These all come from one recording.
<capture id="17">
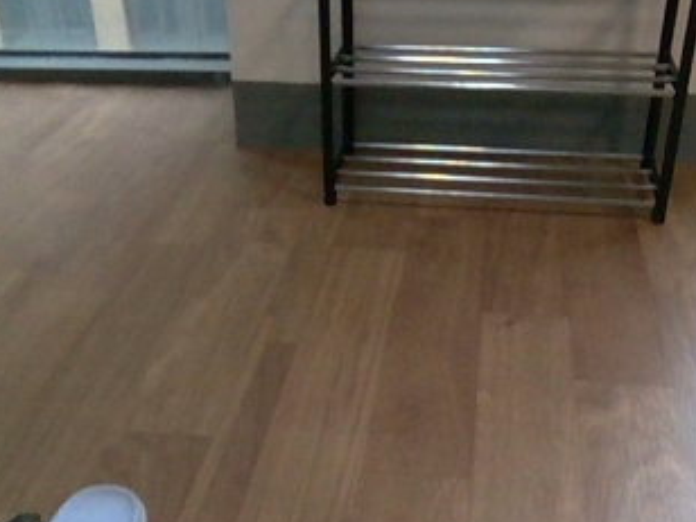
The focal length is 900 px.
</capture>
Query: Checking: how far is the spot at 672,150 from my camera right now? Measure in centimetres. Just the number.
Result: 142
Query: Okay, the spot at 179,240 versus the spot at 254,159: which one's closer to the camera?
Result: spot at 179,240
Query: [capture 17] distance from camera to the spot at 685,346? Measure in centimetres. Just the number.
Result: 108
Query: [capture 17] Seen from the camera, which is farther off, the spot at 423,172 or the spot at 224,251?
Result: spot at 423,172
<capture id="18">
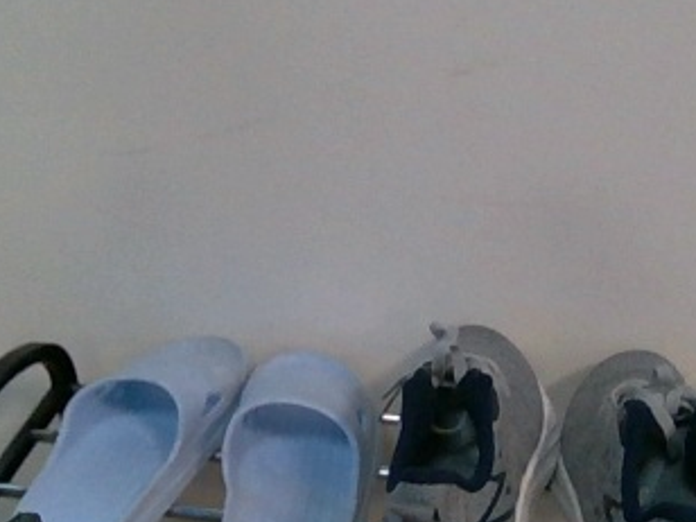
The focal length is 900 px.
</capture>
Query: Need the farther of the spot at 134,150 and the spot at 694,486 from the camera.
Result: spot at 134,150
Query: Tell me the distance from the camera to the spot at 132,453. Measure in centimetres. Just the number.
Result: 55
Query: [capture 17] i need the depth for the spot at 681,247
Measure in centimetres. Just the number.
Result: 131
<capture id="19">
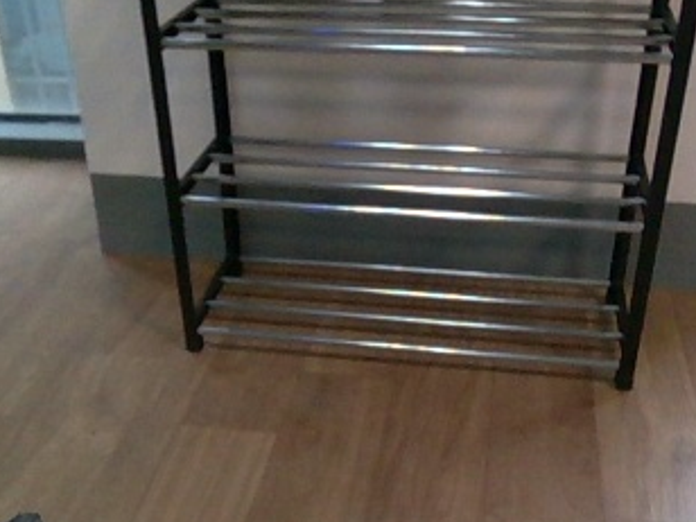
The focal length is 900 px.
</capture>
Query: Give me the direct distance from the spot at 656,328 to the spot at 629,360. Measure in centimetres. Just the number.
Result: 14
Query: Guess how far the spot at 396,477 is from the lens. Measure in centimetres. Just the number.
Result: 87
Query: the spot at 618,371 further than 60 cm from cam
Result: Yes
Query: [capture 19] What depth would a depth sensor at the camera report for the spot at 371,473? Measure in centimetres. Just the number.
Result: 87
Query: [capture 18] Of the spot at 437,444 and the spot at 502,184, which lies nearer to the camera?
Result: spot at 437,444
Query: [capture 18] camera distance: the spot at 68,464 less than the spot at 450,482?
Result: No
